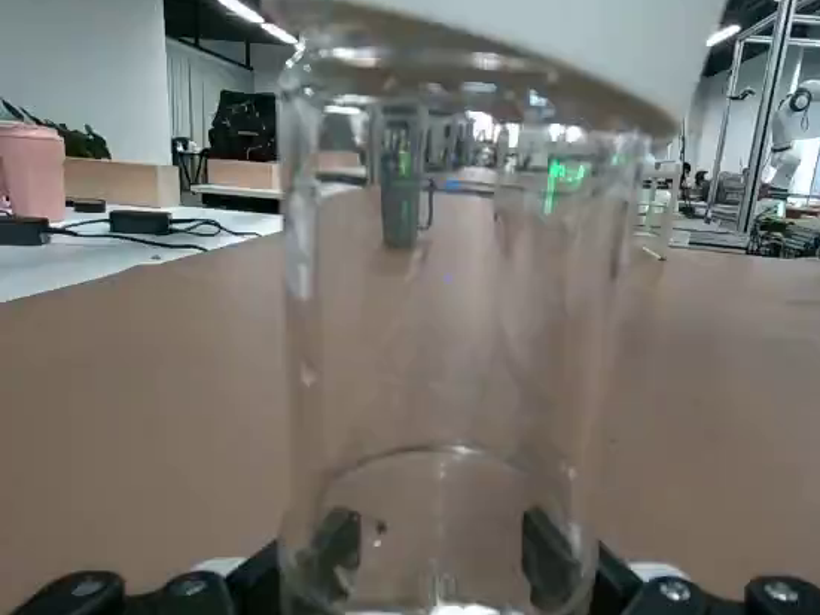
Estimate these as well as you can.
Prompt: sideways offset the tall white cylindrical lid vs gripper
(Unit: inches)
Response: Right 1.2 inches

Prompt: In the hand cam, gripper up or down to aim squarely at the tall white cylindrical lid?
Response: Up

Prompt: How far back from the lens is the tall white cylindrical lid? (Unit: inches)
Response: 3.0 inches

